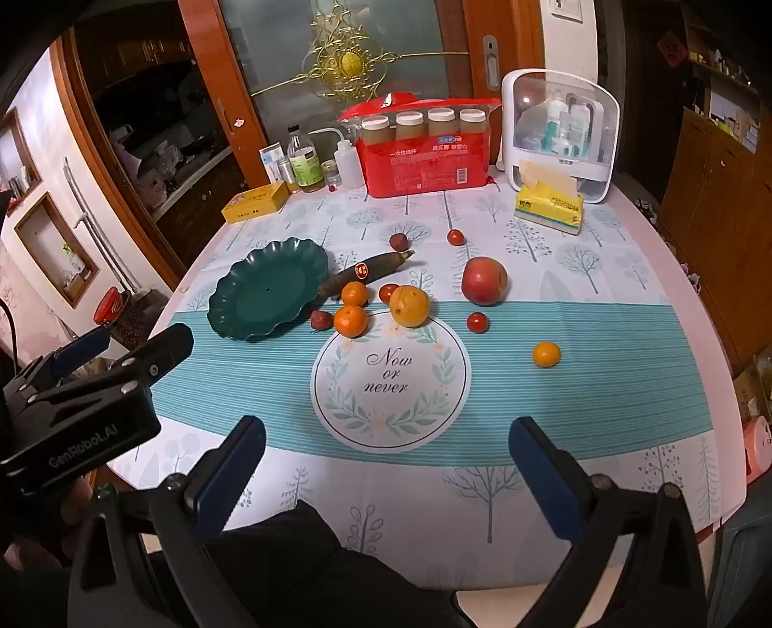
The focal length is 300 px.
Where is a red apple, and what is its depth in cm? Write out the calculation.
Location: (484, 281)
Opposite edges: (480, 306), (490, 257)
Apparent size = sqrt((490 - 480)^2 + (306 - 257)^2) = 50 px
Actual size ≈ 6.6 cm
Depth = focal length * actual size / apparent size = 300 * 6.6 / 50 = 39.6 cm
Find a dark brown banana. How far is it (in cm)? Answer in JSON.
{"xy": [367, 273], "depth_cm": 44.7}
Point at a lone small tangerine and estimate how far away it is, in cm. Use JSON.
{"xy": [546, 354], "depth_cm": 31.6}
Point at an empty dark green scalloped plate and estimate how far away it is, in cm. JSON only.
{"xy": [268, 290], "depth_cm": 49.7}
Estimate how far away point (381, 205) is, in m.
0.61
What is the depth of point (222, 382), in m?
0.40
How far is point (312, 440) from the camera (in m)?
0.33
